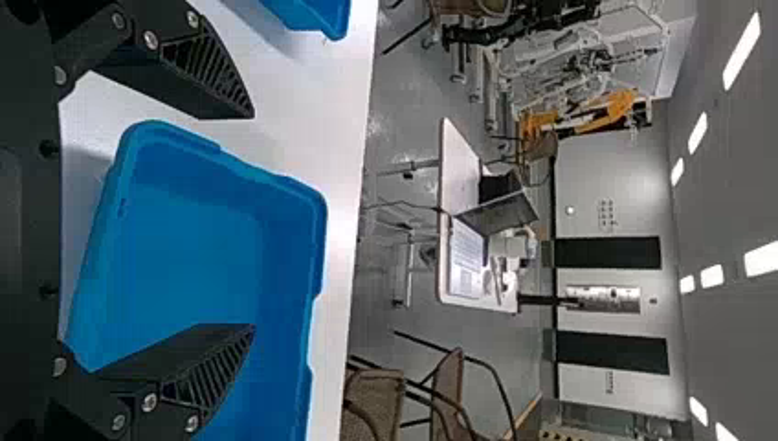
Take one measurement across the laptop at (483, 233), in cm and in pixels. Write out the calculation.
Actual span ≈ 33.2 cm
Edges: (449, 281), (512, 193)
Span in the image = √((512 - 449)² + (281 - 193)²) = 108 px
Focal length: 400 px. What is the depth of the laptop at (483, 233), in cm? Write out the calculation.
Depth = focal length × actual span / span in the image = 400 × 33.2 / 108 = 123.0 cm
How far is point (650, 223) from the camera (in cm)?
693.0
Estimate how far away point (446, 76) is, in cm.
345.2
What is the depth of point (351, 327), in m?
2.001
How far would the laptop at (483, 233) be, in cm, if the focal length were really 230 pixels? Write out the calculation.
Depth = focal length × actual span / span in the image = 230 × 33.2 / 108 = 70.7 cm
